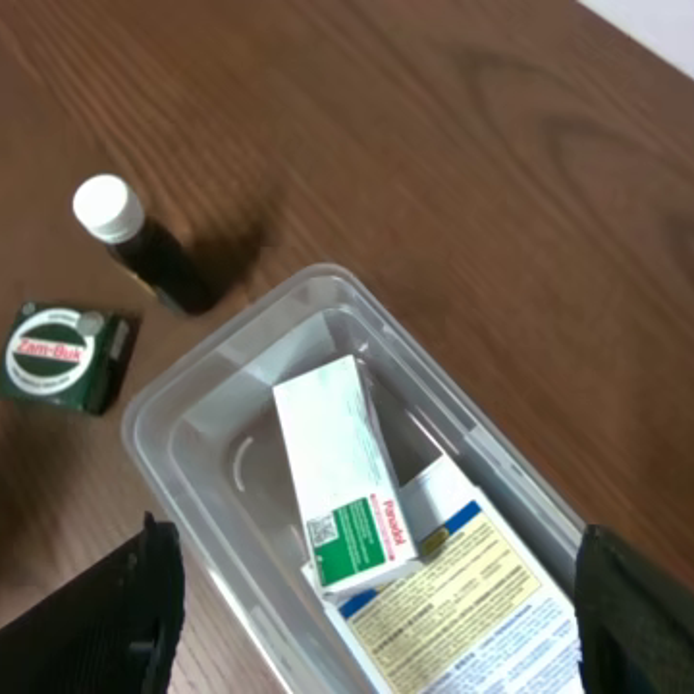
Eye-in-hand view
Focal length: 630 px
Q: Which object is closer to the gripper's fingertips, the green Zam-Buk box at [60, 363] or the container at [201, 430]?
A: the container
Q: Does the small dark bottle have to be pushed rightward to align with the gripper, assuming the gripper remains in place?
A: yes
